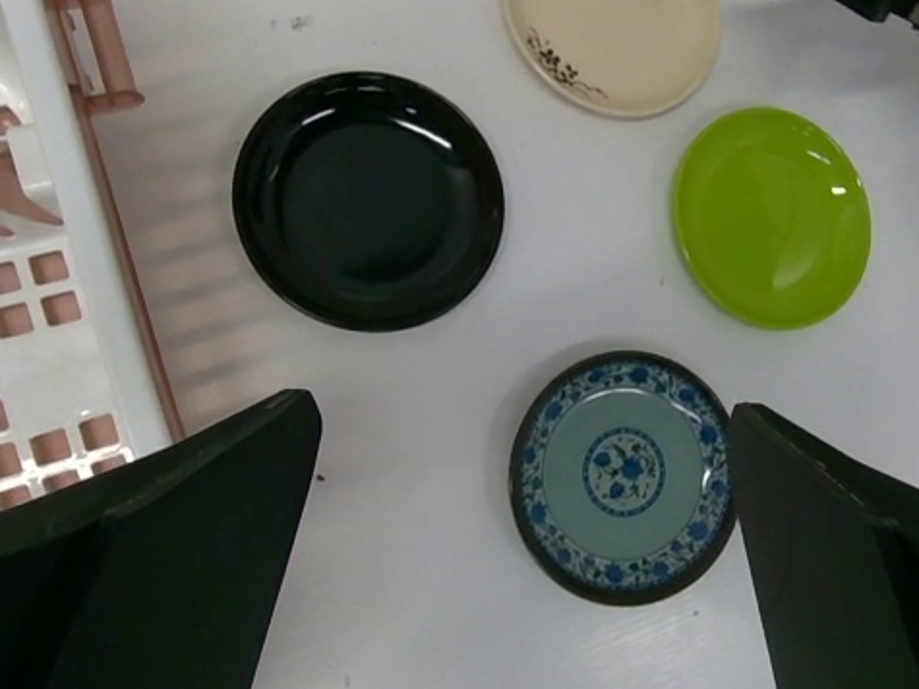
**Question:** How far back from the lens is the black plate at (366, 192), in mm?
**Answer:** 435 millimetres.

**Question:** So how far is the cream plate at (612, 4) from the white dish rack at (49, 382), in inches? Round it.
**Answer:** 16 inches.

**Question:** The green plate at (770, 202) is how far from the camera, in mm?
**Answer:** 517 millimetres.

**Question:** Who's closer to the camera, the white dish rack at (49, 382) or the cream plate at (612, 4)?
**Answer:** The white dish rack.

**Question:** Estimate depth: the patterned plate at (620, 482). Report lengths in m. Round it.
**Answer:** 0.47 metres.

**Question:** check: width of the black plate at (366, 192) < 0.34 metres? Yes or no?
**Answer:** Yes.

